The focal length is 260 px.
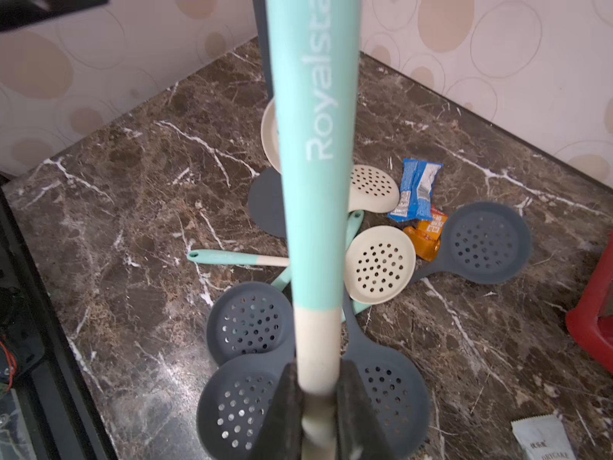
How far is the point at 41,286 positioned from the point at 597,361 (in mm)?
734

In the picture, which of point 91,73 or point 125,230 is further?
point 91,73

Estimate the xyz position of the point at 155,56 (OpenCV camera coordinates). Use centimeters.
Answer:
(-33.5, -36.1, 58.9)

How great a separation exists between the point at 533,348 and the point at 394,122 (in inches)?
15.14

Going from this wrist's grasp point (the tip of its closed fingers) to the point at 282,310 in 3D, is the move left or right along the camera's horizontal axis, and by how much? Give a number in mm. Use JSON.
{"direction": "left", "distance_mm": 35}

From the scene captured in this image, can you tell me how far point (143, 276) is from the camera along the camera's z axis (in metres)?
0.388

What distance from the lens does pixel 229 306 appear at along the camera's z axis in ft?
1.034

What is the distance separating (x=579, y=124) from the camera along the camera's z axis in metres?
0.391

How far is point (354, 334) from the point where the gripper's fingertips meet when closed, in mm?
237

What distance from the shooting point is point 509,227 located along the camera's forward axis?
0.324 m

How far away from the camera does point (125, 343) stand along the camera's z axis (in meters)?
0.350

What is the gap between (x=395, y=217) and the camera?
1.224 ft

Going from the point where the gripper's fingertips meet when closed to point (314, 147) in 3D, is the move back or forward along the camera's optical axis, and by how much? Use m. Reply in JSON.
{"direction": "back", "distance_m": 0.040}

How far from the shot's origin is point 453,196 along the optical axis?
1.311ft

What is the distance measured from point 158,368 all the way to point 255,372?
13.0cm

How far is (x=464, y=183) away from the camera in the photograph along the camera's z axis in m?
0.408

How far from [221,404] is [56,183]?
48.1 centimetres

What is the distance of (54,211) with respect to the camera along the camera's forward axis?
0.455 meters

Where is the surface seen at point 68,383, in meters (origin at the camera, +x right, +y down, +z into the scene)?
(-0.294, 0.177, 0.335)

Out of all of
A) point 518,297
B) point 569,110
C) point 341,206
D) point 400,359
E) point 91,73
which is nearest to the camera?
point 341,206

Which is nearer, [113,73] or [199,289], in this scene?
[199,289]

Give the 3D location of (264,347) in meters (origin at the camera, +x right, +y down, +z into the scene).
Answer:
(-0.052, 0.139, 0.330)

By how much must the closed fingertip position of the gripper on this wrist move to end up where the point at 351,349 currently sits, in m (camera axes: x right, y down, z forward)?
(0.050, 0.087, 0.219)

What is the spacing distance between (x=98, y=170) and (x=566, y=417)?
756 millimetres

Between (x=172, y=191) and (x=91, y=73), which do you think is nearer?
(x=172, y=191)

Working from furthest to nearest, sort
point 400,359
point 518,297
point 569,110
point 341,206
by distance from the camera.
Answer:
point 569,110 > point 518,297 > point 400,359 > point 341,206

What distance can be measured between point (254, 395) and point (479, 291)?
12.10 inches
